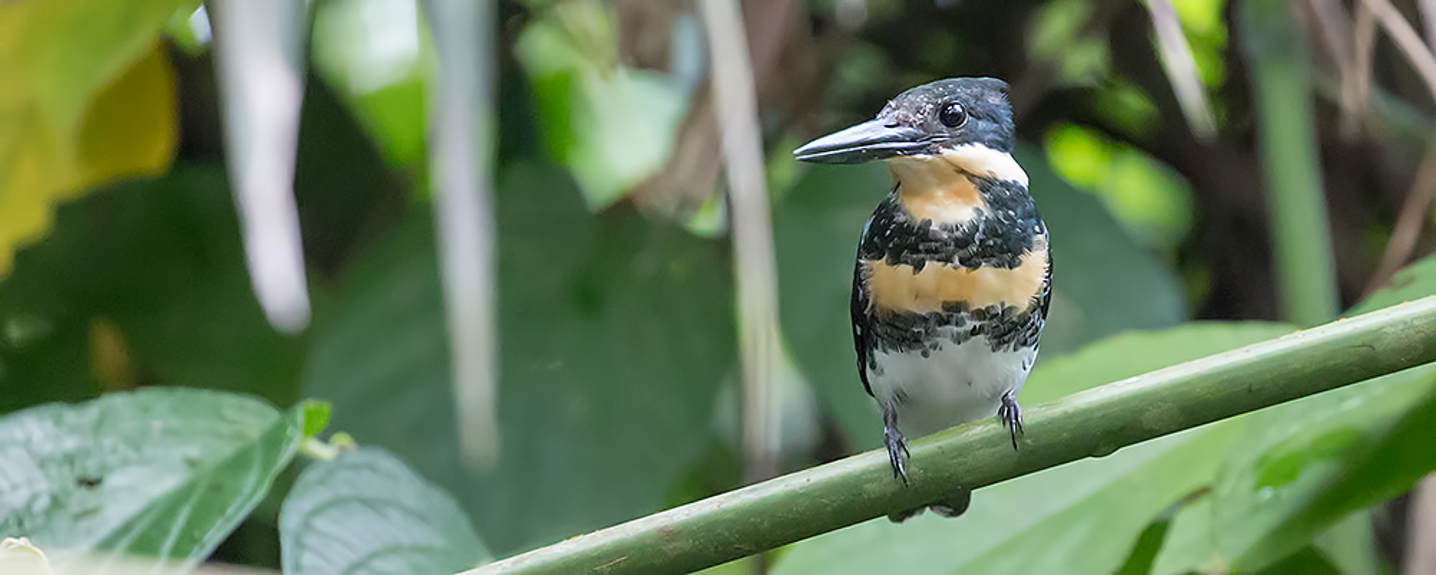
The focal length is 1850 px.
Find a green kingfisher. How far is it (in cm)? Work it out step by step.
Position in the image: (944, 263)
Opposite edges: (944, 82), (948, 513)
Size in the image = √((948 − 944)² + (513 − 82)²) = 431 px
True size ≈ 15.5 cm
Depth = focal length × true size ÷ size in the image = 1850 × 15.5 ÷ 431 = 66.5 cm
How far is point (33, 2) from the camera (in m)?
0.808
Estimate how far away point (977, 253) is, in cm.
65.7
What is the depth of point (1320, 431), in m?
0.691
